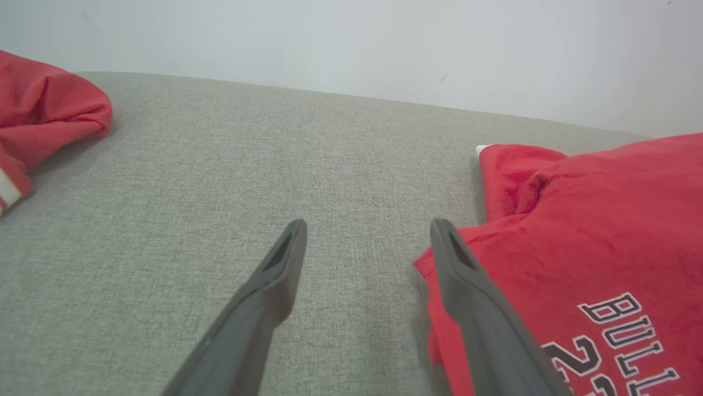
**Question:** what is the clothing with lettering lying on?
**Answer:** a grey surface

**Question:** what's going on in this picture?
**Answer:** a gripper's two grey fingers are over a grey surface with a red jersey with white lettering on the right and another piece of red fabric on the left.

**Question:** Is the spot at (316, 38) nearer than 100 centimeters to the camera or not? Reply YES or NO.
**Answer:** YES

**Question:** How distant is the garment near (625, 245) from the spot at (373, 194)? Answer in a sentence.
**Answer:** The garment near (625, 245) lies at a distance from the spot at (373, 194) of about 15.7 centimeters.

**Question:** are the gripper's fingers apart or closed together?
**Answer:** the fingers are apart.

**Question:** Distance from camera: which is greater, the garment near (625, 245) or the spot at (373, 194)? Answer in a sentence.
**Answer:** Of the garment near (625, 245) and the spot at (373, 194), the more remote from the camera is the spot at (373, 194).

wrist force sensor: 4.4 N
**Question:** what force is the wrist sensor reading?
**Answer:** 4.4 N

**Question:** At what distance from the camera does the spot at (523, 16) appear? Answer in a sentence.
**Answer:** The distance from the camera to the spot at (523, 16) comes out to 55.1 centimeters.

